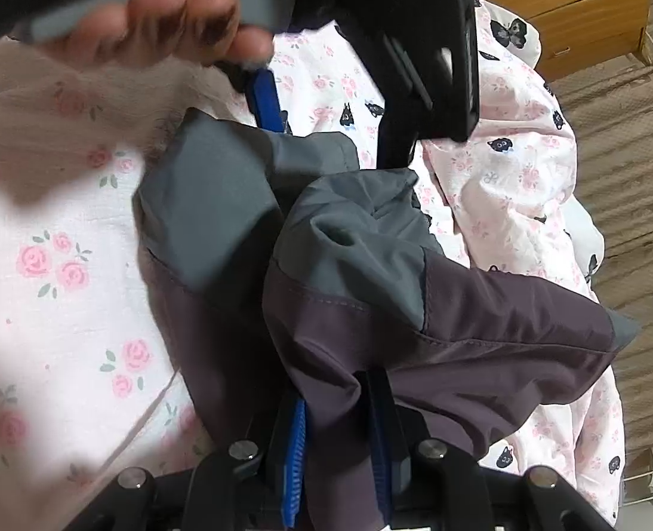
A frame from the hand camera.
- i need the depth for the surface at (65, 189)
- 10.6 cm
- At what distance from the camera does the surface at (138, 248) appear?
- 12.4 cm
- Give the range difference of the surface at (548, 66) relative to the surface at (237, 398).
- 139.2 cm
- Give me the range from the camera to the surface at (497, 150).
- 38.7 cm
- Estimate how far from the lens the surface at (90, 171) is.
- 11.6 cm
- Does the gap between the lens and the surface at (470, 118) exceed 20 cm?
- no
